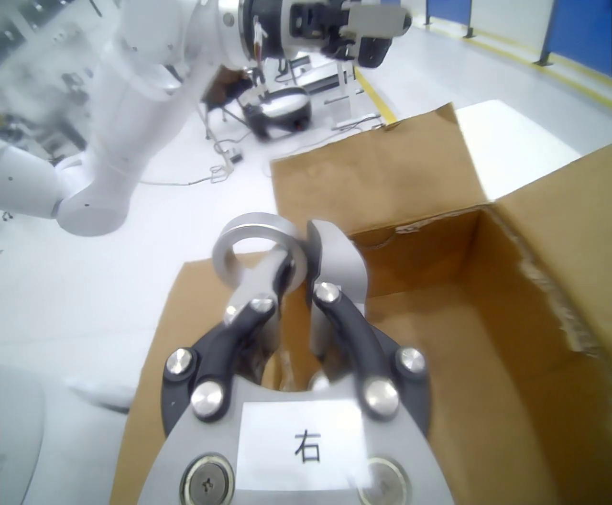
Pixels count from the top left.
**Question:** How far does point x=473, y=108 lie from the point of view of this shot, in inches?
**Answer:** 22.7 in

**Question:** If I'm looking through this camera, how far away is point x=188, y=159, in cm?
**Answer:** 274.3 cm

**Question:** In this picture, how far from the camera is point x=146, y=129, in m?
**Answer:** 0.293 m

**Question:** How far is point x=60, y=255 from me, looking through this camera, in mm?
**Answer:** 2412 mm

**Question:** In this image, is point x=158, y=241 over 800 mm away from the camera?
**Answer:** yes

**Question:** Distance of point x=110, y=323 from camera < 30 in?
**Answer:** no

